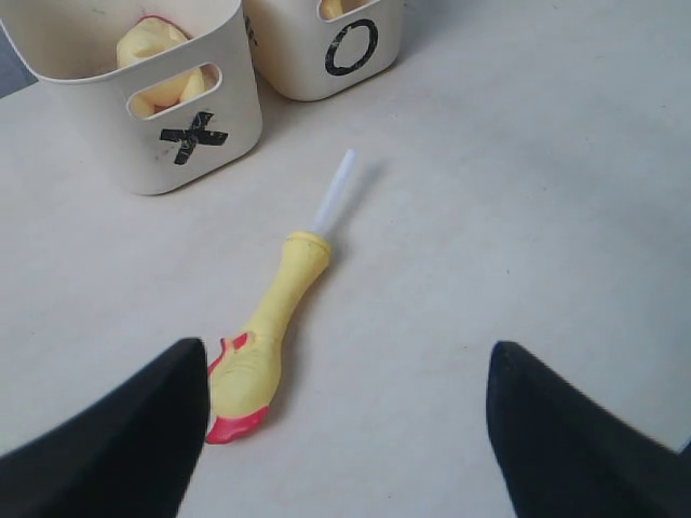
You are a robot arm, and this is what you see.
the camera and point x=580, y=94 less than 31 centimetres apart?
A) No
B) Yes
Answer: A)
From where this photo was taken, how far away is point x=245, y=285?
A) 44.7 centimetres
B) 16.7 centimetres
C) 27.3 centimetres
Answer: A)
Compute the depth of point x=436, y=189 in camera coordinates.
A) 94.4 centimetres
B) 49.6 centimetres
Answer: B)
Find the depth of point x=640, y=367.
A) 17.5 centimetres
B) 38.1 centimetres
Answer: B)
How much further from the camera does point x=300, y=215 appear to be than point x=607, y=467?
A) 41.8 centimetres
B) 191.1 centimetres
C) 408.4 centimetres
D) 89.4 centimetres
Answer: A)
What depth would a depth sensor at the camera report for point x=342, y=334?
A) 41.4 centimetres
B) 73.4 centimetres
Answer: A)
